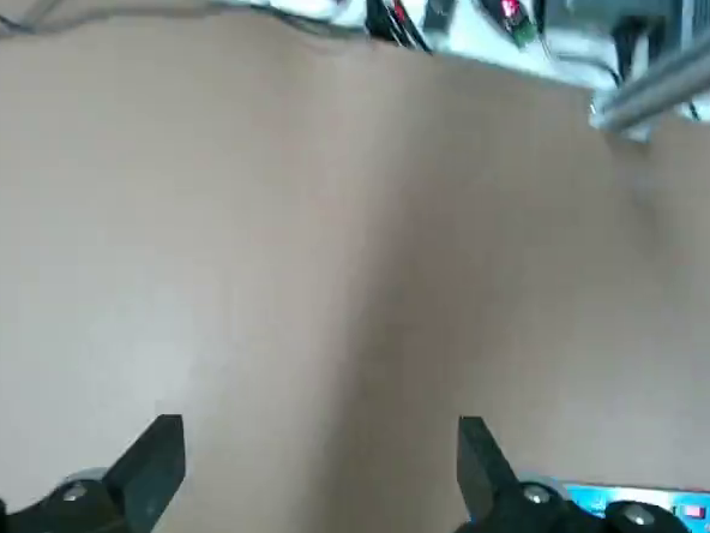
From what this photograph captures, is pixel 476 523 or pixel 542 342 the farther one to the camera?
pixel 542 342

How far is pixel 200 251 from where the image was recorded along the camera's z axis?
0.515 meters

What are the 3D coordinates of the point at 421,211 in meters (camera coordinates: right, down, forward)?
(0.076, -0.062, 0.534)

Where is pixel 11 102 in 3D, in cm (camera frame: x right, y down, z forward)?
(-37.8, -18.0, 50.4)

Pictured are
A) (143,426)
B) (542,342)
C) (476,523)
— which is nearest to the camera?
(476,523)

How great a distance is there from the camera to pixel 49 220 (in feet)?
1.647

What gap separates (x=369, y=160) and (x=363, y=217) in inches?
2.61

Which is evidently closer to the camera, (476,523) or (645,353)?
(476,523)

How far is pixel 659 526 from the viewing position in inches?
3.35

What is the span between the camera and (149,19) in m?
0.514

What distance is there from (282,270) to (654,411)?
46.7 cm

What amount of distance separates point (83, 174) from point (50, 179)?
0.035 meters

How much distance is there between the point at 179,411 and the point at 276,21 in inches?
17.66

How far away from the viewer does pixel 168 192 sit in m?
0.513

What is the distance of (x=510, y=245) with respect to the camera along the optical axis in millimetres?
542

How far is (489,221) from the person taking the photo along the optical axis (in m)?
0.540

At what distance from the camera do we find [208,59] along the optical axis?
1.702 feet

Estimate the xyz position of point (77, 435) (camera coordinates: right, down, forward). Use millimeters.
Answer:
(-303, 184, 496)

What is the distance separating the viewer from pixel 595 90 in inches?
21.79

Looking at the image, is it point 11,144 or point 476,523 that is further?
point 11,144

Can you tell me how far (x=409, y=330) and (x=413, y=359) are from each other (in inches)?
1.29

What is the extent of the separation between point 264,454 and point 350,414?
0.344 feet

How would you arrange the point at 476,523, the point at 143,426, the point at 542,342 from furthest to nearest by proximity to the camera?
the point at 542,342 → the point at 143,426 → the point at 476,523
